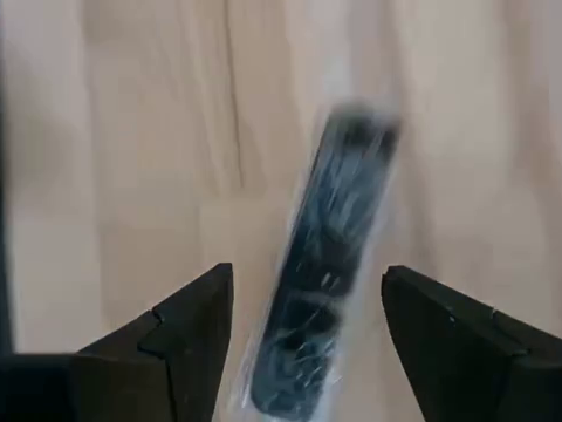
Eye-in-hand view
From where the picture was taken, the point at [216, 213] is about 19.8 centimetres away.
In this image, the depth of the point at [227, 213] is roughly 19.7 centimetres.
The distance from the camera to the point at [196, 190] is 20.1 centimetres.
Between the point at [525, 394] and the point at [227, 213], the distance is 15.8 centimetres.
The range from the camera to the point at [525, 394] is 5.4 centimetres.
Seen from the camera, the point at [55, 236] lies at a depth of 21.7 centimetres.
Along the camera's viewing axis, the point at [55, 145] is 22.1 centimetres out.
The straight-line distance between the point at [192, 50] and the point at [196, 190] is 7.9 centimetres.
